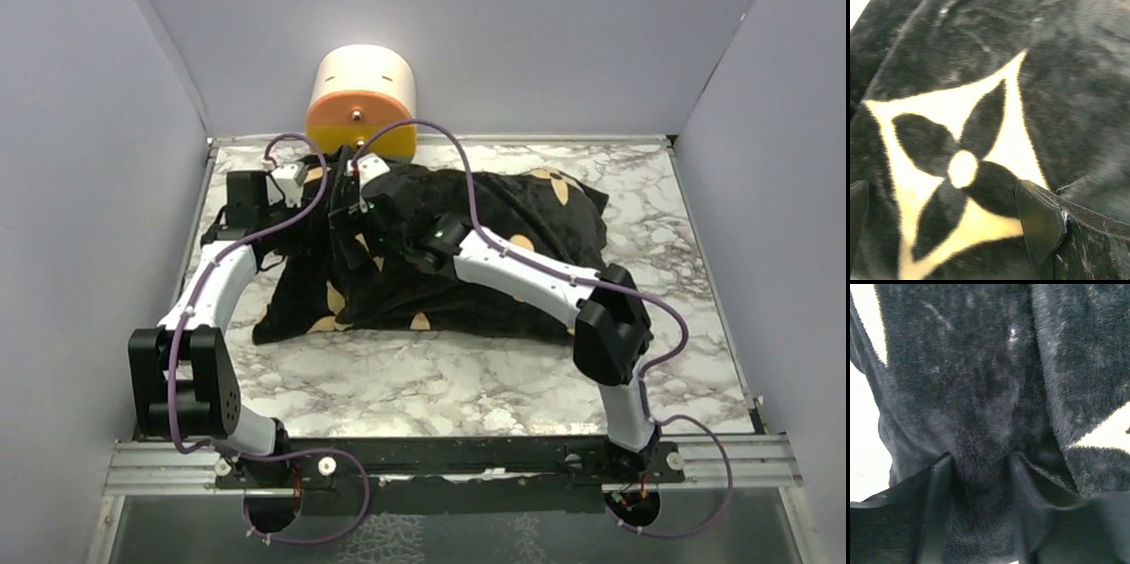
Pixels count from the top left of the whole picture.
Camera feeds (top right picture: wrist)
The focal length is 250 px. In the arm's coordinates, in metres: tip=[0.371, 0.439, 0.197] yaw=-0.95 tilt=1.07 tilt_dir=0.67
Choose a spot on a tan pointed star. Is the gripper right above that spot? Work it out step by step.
Tan pointed star: pixel (961, 168)
Spot straight below the gripper: (944, 185)
Error right in the image ≈ 0.011 m
Error up in the image ≈ 0.010 m
Image right, in the arm's axes = (cos(yaw), sin(yaw)) = (cos(-0.95), sin(-0.95)) = (0.582, -0.813)
Image up, in the arm's axes = (-sin(yaw), cos(yaw)) = (0.813, 0.582)
Move = error right × image right + error up × image up = 0.011 × (0.582, -0.813) + 0.010 × (0.813, 0.582) = (0.015, -0.003) m
Goal = tip + move = (0.371, 0.439) + (0.015, -0.003) = (0.386, 0.436) m
Distance to move = √(0.015² + (-0.003)²) = 0.015 m
Lined up (within 0.02 m)? 0.015 < 0.02, so yes
